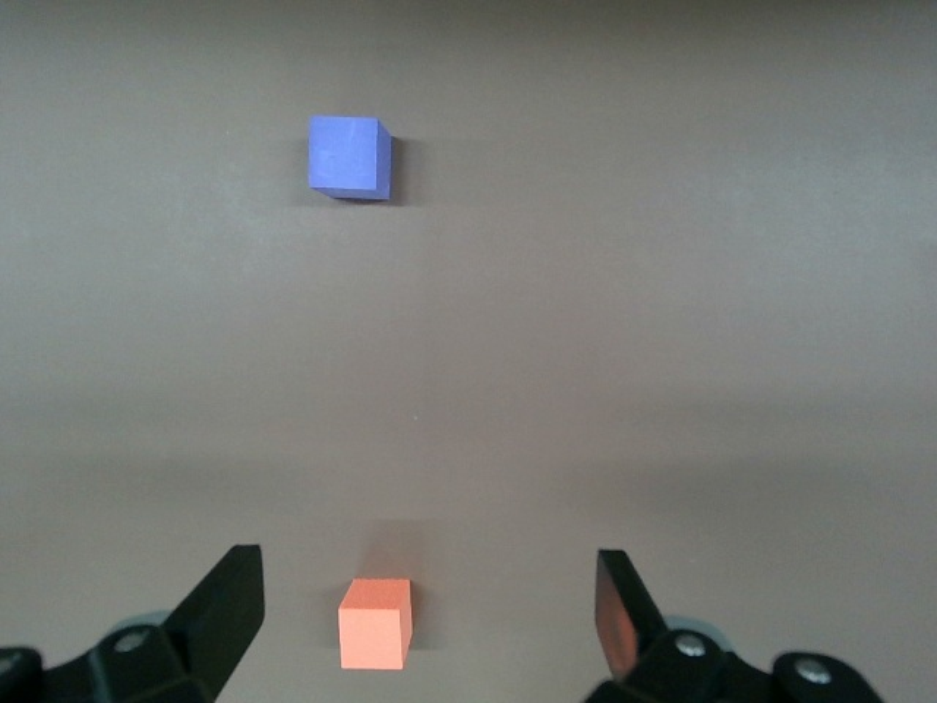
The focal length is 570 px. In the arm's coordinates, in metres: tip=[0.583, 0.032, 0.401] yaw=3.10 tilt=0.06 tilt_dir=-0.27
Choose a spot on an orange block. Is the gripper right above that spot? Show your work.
Orange block: at (375, 614)
Spot straight below the gripper: (480, 372)
Error right in the image ≈ -0.102 m
Error up in the image ≈ -0.228 m
Image right, in the arm's axes = (cos(yaw), sin(yaw)) = (cos(3.10), sin(3.10)) = (-0.999, 0.042)
Image up, in the arm's axes = (-sin(yaw), cos(yaw)) = (-0.042, -0.999)
Move = error right × image right + error up × image up = -0.102 × (-0.999, 0.042) + (-0.228) × (-0.042, -0.999) = (0.111, 0.223) m
Target = tip + move = (0.583, 0.032) + (0.111, 0.223) = (0.694, 0.255) m
Length of the move = √(0.111² + 0.223²) = 0.249 m
Lined up (within 0.02 m)? 0.249 ≥ 0.02, so no
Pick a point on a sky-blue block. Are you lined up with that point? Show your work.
Sky-blue block: at (349, 147)
Spot straight below the gripper: (480, 372)
Error right in the image ≈ -0.110 m
Error up in the image ≈ 0.204 m
Image right, in the arm's axes = (cos(yaw), sin(yaw)) = (cos(3.10), sin(3.10)) = (-0.999, 0.042)
Image up, in the arm's axes = (-sin(yaw), cos(yaw)) = (-0.042, -0.999)
Move = error right × image right + error up × image up = -0.110 × (-0.999, 0.042) + 0.204 × (-0.042, -0.999) = (0.101, -0.208) m
Target = tip + move = (0.583, 0.032) + (0.101, -0.208) = (0.684, -0.176) m
Length of the move = √(0.101² + (-0.208)²) = 0.231 m
Lined up (within 0.02 m)? 0.231 ≥ 0.02, so no
